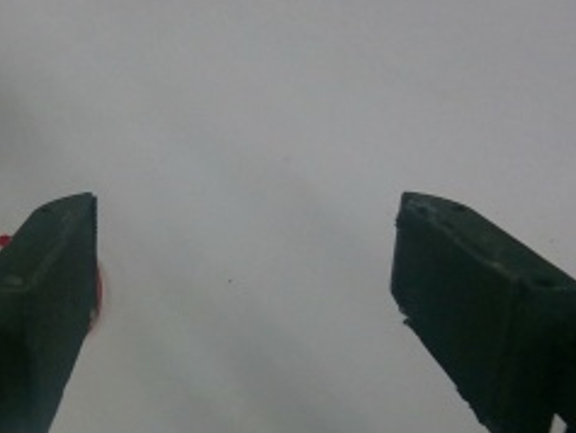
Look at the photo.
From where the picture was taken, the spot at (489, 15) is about 28.0 cm away.
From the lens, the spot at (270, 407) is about 17.8 cm away.
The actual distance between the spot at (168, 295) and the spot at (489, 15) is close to 21.2 cm.
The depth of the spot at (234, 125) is 23.3 cm.
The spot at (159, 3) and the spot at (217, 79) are 6.2 cm apart.
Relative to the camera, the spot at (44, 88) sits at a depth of 23.3 cm.
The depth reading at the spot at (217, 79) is 24.5 cm.
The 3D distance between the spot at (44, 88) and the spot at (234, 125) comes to 9.2 cm.
